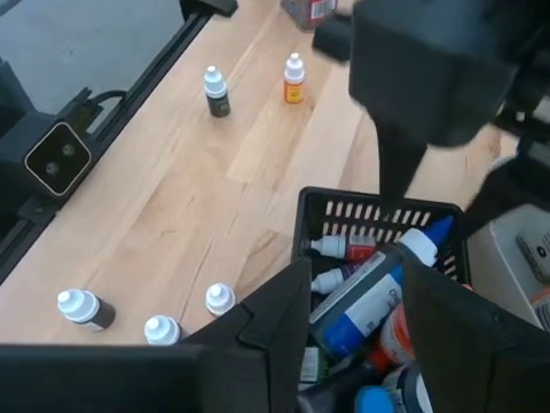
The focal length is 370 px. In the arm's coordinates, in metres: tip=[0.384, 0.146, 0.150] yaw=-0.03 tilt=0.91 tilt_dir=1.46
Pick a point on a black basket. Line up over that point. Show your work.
Black basket: at (336, 212)
Going straight down, the gripper lands at: (326, 353)
Offset right in the picture: about 0.005 m
Offset up in the picture: about 0.091 m
Picture right, in the arm's axes = (cos(yaw), sin(yaw)) = (cos(-0.03), sin(-0.03)) = (1.000, -0.030)
Picture up, in the arm's axes = (-sin(yaw), cos(yaw)) = (0.030, 1.000)
Move = offset right * picture right + offset up * picture up = 0.005 * (1.000, -0.030) + 0.091 * (0.030, 1.000) = (0.008, 0.091) m
Goal = tip + move = (0.384, 0.146) + (0.008, 0.091) = (0.392, 0.237) m
Distance to move = sqrt(0.008^2 + 0.091^2) = 0.091 m
Lined up already (within 0.02 m)? 0.091 >= 0.02, so no
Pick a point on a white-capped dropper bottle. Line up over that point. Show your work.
White-capped dropper bottle: at (295, 64)
Going straight down, the gripper lands at: (326, 353)
Offset right in the picture: about -0.031 m
Offset up in the picture: about 0.238 m
Picture right, in the arm's axes = (cos(yaw), sin(yaw)) = (cos(-0.03), sin(-0.03)) = (1.000, -0.030)
Picture up, in the arm's axes = (-sin(yaw), cos(yaw)) = (0.030, 1.000)
Move = offset right * picture right + offset up * picture up = -0.031 * (1.000, -0.030) + 0.238 * (0.030, 1.000) = (-0.024, 0.239) m
Goal = tip + move = (0.384, 0.146) + (-0.024, 0.239) = (0.360, 0.385) m
Distance to move = sqrt((-0.024)^2 + 0.239^2) = 0.240 m
Lined up already (within 0.02 m)? 0.240 >= 0.02, so no
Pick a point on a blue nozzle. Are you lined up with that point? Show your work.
Blue nozzle: at (438, 230)
Going straight down, the gripper lands at: (326, 353)
Offset right in the picture: about 0.072 m
Offset up in the picture: about 0.075 m
Picture right, in the arm's axes = (cos(yaw), sin(yaw)) = (cos(-0.03), sin(-0.03)) = (1.000, -0.030)
Picture up, in the arm's axes = (-sin(yaw), cos(yaw)) = (0.030, 1.000)
Move = offset right * picture right + offset up * picture up = 0.072 * (1.000, -0.030) + 0.075 * (0.030, 1.000) = (0.074, 0.073) m
Goal = tip + move = (0.384, 0.146) + (0.074, 0.073) = (0.458, 0.219) m
Distance to move = sqrt(0.074^2 + 0.073^2) = 0.104 m
Lined up (within 0.02 m)? 0.104 >= 0.02, so no
